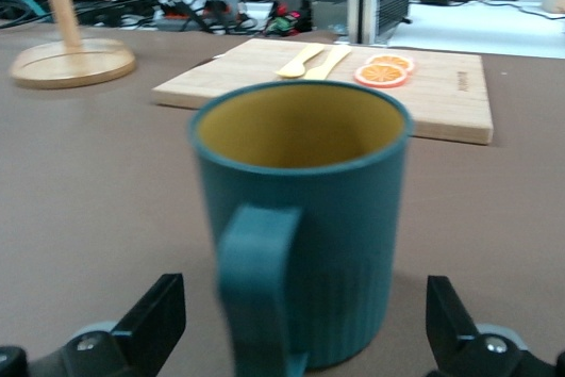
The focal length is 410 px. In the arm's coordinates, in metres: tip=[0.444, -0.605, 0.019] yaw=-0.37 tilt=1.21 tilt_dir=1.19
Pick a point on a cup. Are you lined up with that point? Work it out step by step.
Cup: pixel (338, 202)
Spot straight below the gripper: (306, 342)
Error right in the picture ~ 0.012 m
Error up in the picture ~ -0.014 m, after correcting for the viewing angle (in raw pixels, the point is above the landing spot)
Picture right, in the arm's axes = (cos(yaw), sin(yaw)) = (cos(-0.37), sin(-0.37)) = (0.932, -0.362)
Picture up, in the arm's axes = (-sin(yaw), cos(yaw)) = (0.362, 0.932)
Move = error right * picture right + error up * picture up = 0.012 * (0.932, -0.362) + (-0.014) * (0.362, 0.932) = (0.006, -0.017) m
New position = tip + move = (0.444, -0.605) + (0.006, -0.017) = (0.450, -0.622) m
Length of the move = sqrt(0.006**2 + (-0.017)**2) = 0.018 m
Lined up (within 0.02 m)? 0.018 < 0.02, so yes
